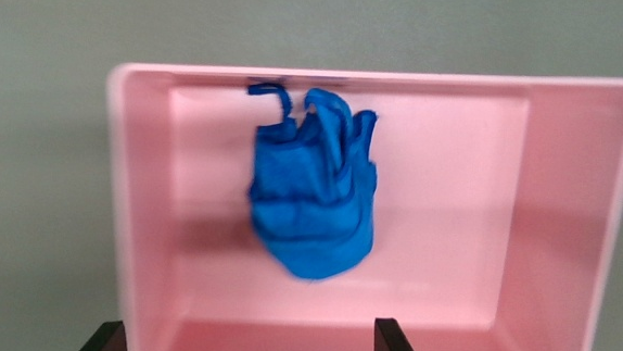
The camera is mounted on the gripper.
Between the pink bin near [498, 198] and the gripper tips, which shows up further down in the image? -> the gripper tips
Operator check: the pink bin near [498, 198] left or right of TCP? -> right
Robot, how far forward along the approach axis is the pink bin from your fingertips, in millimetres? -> 202
